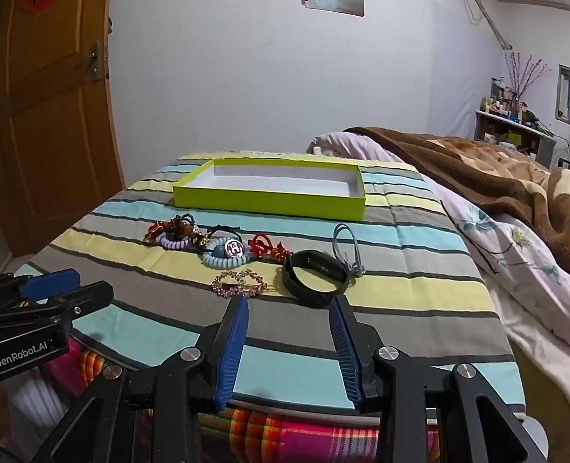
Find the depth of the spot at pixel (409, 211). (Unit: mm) The depth is 363 millimetres.
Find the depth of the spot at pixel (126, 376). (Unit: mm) The depth is 64 millimetres.
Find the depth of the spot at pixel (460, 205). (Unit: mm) The depth is 483 millimetres.
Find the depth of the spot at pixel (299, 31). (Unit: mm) The depth is 1204 millimetres.
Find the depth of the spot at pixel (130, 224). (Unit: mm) The depth is 347 millimetres.
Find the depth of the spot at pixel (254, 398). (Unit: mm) The depth is 143 millimetres.
